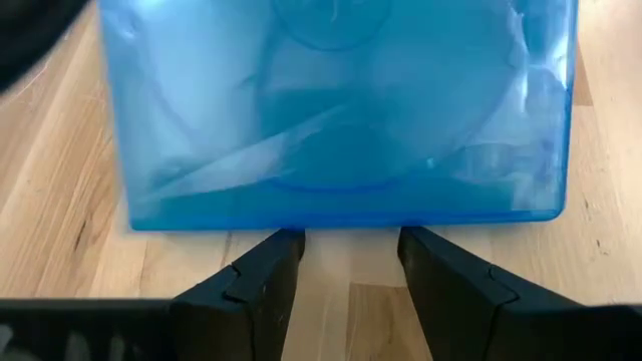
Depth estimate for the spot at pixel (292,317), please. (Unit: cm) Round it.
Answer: It's roughly 9 centimetres from the lens.
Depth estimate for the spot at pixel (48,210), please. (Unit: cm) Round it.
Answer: It's roughly 10 centimetres from the lens.
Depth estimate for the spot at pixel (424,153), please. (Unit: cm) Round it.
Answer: It's roughly 9 centimetres from the lens.
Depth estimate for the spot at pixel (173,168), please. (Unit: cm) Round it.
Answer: It's roughly 9 centimetres from the lens.
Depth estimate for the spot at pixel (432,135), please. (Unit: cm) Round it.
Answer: It's roughly 9 centimetres from the lens.
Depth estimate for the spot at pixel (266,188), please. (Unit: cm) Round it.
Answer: It's roughly 9 centimetres from the lens.
